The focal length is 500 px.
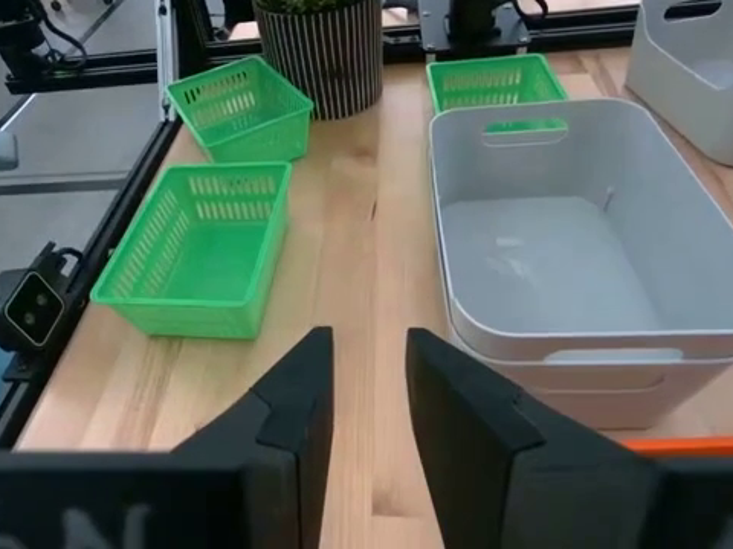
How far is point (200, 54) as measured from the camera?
0.666 meters

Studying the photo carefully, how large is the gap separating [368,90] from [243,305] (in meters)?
0.352

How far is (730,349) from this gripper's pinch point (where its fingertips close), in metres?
0.202

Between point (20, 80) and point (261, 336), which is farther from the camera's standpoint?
point (20, 80)

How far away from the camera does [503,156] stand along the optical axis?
0.405 meters

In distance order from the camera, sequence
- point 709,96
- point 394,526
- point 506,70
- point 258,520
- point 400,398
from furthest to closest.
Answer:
1. point 506,70
2. point 709,96
3. point 400,398
4. point 394,526
5. point 258,520

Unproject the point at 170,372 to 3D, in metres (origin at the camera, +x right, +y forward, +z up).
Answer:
(-0.140, 0.337, -0.070)

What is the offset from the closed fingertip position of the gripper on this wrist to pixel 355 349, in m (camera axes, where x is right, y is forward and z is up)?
(-0.010, 0.235, -0.035)

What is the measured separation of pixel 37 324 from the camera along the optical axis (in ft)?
1.100

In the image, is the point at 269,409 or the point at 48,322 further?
the point at 48,322

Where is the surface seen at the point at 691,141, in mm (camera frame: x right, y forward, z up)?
(297, 471, 123)

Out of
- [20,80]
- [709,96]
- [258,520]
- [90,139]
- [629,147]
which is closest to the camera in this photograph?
[258,520]

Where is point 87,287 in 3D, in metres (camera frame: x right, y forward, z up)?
(-0.239, 0.399, -0.011)

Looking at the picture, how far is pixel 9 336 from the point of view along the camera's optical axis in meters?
0.320

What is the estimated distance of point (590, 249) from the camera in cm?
38.7

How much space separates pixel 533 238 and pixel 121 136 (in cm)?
196.4

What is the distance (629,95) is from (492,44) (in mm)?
172

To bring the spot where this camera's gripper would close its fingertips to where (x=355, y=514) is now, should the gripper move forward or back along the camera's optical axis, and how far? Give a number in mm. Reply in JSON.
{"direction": "forward", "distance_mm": 161}

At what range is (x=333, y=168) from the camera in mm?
495

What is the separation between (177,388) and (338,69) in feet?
1.202

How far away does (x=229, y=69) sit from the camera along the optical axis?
54.5 cm

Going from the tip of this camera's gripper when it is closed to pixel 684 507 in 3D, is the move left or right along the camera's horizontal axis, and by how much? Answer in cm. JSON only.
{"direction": "right", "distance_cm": 2.1}

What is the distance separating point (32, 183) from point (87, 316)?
1.740 metres

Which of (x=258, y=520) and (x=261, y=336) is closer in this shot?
(x=258, y=520)

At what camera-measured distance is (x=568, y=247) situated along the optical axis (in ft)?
1.283

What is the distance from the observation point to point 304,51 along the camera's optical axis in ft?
1.640

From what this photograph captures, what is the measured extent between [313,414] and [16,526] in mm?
39
